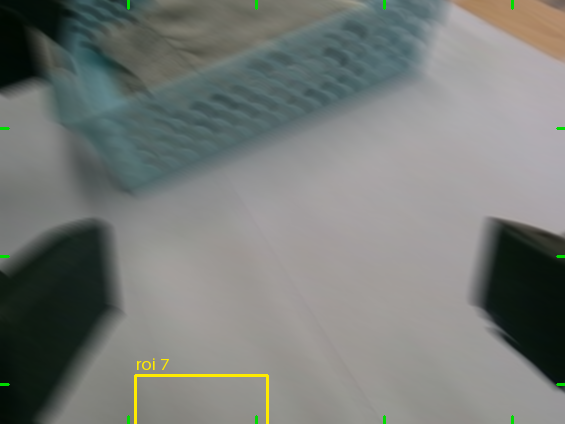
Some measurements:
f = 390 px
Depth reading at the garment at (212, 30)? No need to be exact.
34 centimeters.
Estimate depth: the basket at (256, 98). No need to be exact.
27 centimeters.
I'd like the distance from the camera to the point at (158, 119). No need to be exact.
24 centimeters.
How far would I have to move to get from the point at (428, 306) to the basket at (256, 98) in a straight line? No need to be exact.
18 centimeters.
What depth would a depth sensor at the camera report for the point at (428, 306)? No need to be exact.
23 centimeters.
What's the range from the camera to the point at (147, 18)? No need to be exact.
34 centimeters.
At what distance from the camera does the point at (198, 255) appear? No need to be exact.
26 centimeters.
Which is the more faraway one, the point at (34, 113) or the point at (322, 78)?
The point at (34, 113).
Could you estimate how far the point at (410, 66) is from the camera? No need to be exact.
33 centimeters.
